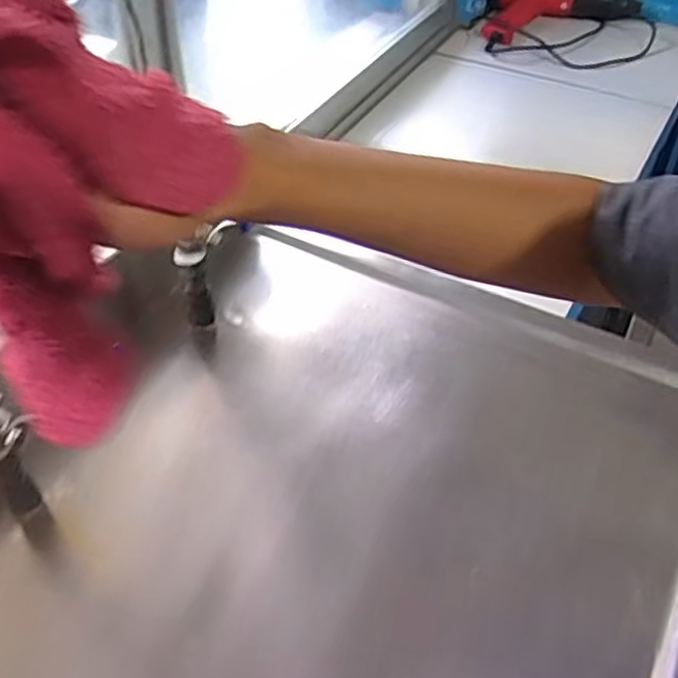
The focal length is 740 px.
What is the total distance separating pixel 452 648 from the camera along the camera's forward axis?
56.4cm

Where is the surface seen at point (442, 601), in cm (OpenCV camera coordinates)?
(8.2, 20.7, 59.1)

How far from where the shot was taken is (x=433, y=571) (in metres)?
0.61

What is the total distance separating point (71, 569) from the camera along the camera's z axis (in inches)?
26.32

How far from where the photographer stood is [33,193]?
227mm

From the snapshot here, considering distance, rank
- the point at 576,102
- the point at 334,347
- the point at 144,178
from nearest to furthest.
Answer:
the point at 144,178 < the point at 334,347 < the point at 576,102

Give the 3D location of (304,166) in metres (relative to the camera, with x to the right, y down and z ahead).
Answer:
(-0.016, -0.080, 0.339)

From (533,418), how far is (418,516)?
15.5 cm

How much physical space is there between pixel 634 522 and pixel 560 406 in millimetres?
124

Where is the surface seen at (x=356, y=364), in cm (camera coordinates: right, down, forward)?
(1.7, 2.5, 74.1)

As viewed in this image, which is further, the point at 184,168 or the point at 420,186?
the point at 420,186

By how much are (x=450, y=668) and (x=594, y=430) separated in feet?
0.87

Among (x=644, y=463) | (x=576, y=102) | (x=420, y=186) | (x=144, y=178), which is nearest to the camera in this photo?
(x=144, y=178)

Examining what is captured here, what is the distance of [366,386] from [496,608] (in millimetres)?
236

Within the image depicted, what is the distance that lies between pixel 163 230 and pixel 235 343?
492 mm

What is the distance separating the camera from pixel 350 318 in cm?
77.9

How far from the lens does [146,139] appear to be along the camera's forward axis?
11.24 inches

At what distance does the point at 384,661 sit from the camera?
0.55 m

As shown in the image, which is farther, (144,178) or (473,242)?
(473,242)

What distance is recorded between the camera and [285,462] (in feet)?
2.24

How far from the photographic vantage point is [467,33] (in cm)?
130.4

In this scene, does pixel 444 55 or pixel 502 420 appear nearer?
pixel 502 420

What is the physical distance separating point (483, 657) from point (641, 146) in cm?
96.3
